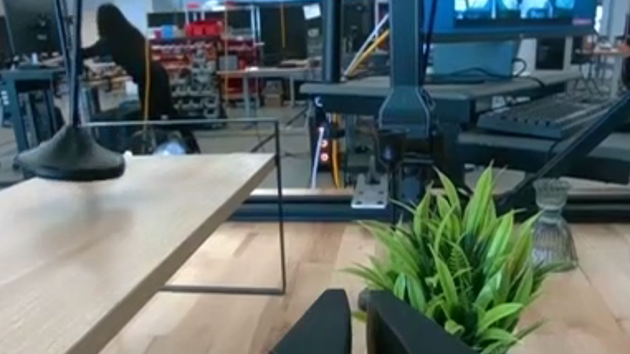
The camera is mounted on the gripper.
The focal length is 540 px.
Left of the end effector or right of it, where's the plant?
right
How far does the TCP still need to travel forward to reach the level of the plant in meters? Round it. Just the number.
0.17
